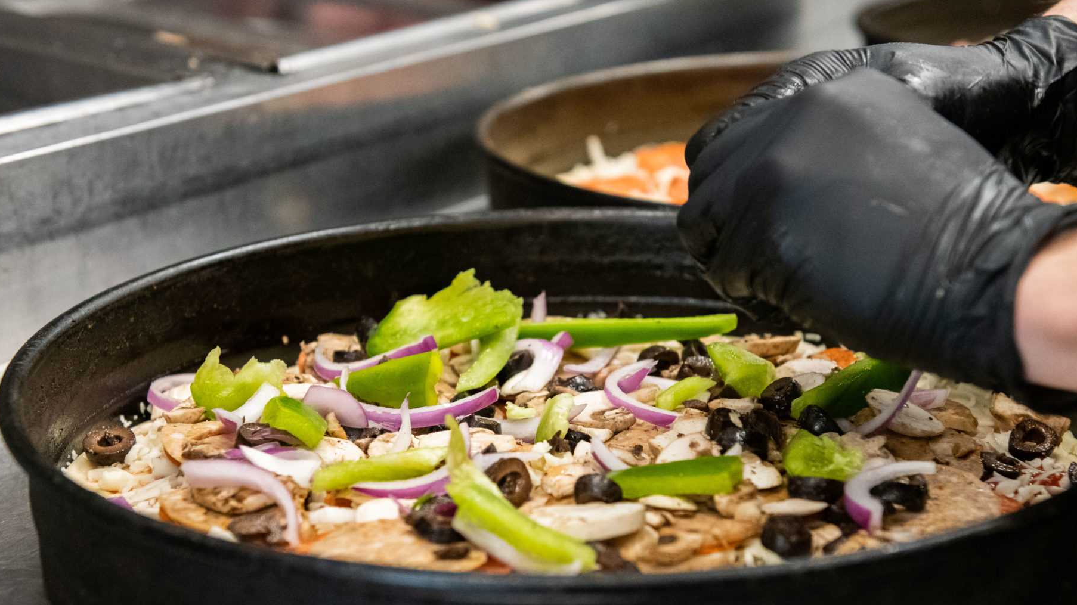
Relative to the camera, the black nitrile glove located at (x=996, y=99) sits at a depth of 749 millimetres.
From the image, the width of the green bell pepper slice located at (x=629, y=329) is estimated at 10 millimetres.
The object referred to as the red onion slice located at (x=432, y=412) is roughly 57 millimetres long.
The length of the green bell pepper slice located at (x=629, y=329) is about 83 millimetres.
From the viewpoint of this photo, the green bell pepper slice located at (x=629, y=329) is 792 millimetres away.
